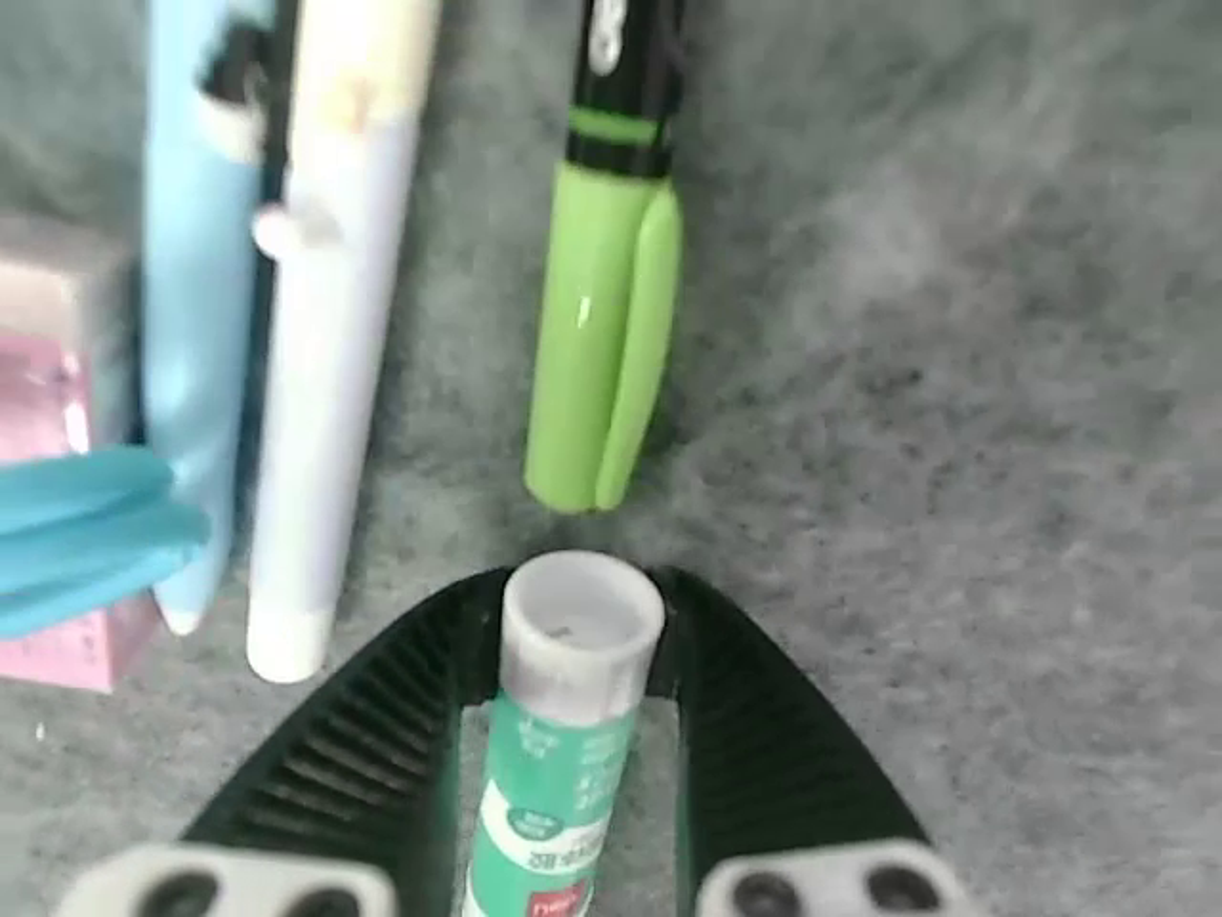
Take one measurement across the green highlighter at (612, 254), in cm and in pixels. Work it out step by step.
True span ≈ 1.4 cm
Opposite edges: (548, 248), (681, 262)
Apparent span = √((681 - 548)² + (262 - 248)²) = 134 px
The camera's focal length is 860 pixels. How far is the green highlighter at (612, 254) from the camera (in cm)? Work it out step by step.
Distance from the camera = focal length · true span / apparent span = 860 · 1.4 / 134 = 9.0 cm
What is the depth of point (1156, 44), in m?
0.085
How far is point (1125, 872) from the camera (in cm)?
14.9
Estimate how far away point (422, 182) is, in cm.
9.5
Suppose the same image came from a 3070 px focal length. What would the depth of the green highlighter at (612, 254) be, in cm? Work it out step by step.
Distance from the camera = focal length · true span / apparent span = 3070 · 1.4 / 134 = 32.1 cm
